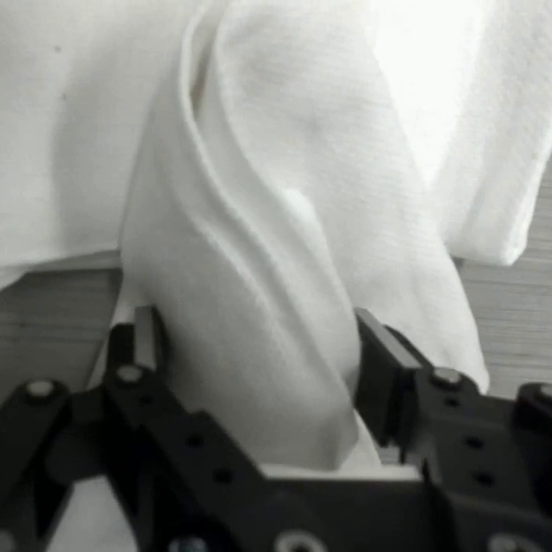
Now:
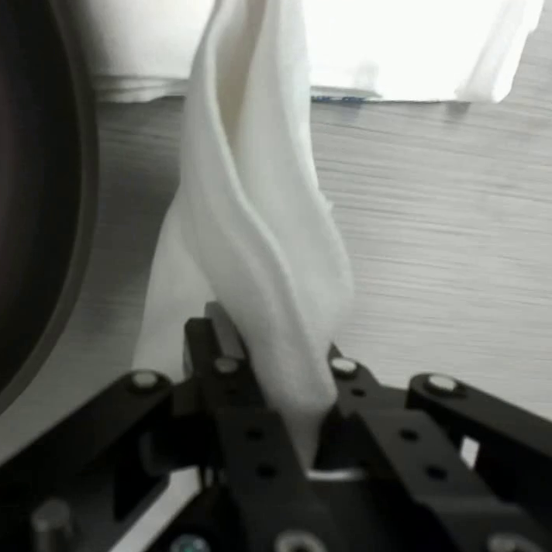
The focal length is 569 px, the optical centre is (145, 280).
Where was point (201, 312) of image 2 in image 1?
moved
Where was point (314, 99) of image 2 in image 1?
hidden
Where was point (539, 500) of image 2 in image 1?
on the gripper
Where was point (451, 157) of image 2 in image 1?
hidden
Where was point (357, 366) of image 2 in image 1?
on the gripper
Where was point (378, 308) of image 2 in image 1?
hidden
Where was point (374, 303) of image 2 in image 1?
hidden
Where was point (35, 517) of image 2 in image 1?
on the gripper
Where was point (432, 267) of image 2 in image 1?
hidden
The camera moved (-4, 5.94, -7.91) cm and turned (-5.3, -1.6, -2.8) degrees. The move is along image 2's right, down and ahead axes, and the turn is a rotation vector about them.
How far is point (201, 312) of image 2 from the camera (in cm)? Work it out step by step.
Match in image 1: it moved, so can't triangulate
Depth by eye ≈ 16.2 cm
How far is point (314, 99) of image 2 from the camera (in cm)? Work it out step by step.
Match in image 1: hidden, so can't triangulate
Depth by eye ≈ 25.5 cm
